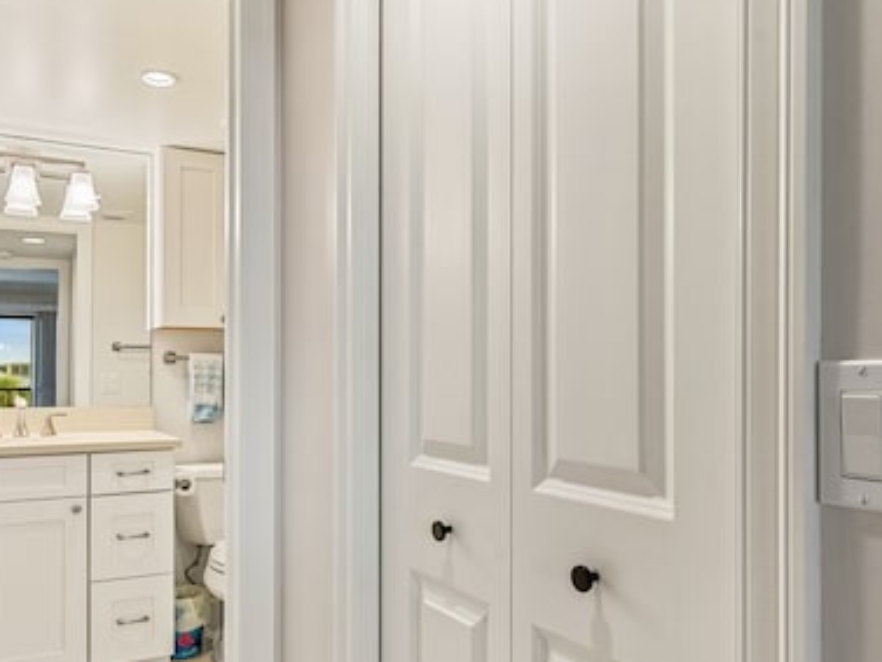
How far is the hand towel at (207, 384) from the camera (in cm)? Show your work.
Edge pixels: (204, 353), (204, 423)
Physical size ≈ 31.8 cm
Apparent size = 423 - 353 = 70 px
Focal length ≈ 760 px
Depth = focal length * physical size / apparent size = 760 * 31.8 / 70 = 345.3 cm
